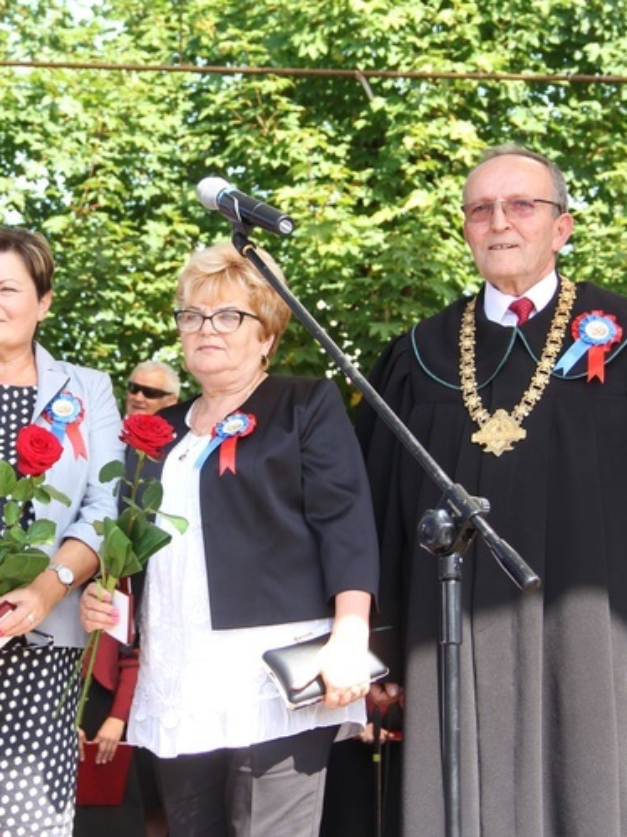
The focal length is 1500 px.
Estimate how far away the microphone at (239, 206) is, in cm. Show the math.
Edge pixels: (197, 185), (292, 233)
Physical span across the view ≈ 26.3 cm
Span in pixels = √((292 − 197)² + (233 − 185)²) = 106 px
Depth = focal length × physical span / span in pixels = 1500 × 26.3 / 106 = 372.2 cm
